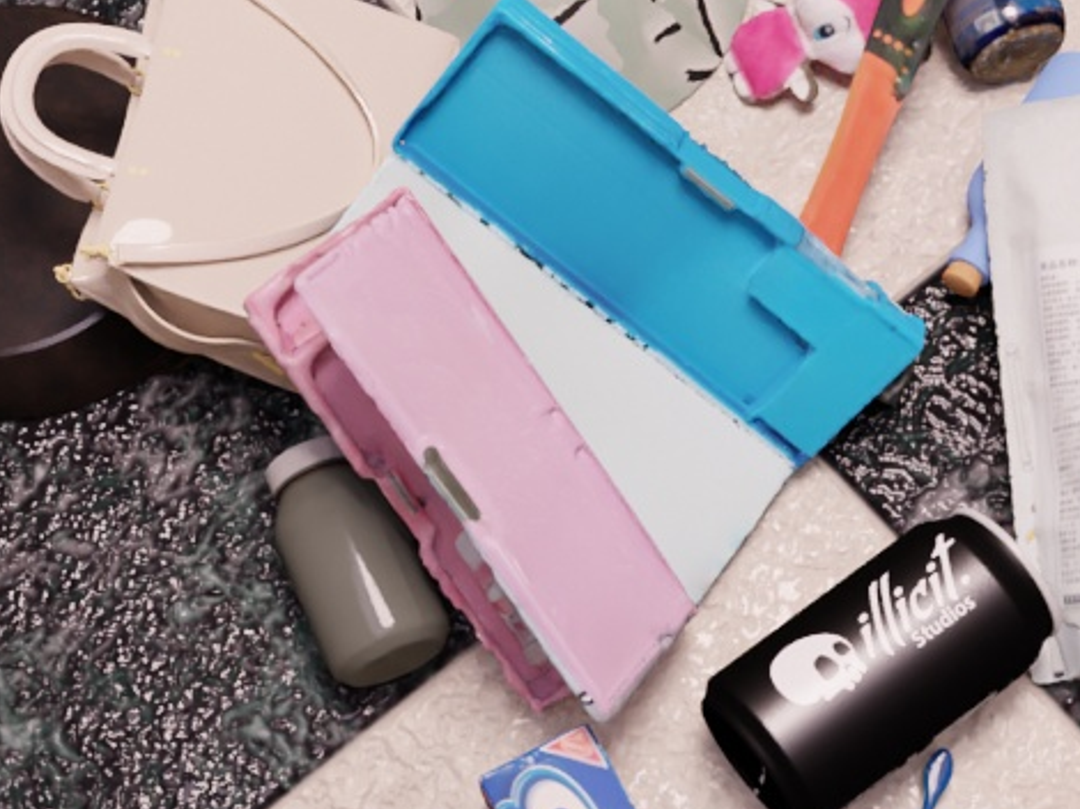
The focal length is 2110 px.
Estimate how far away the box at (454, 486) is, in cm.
89.8
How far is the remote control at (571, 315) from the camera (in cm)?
102.3
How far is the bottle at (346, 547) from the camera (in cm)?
96.7
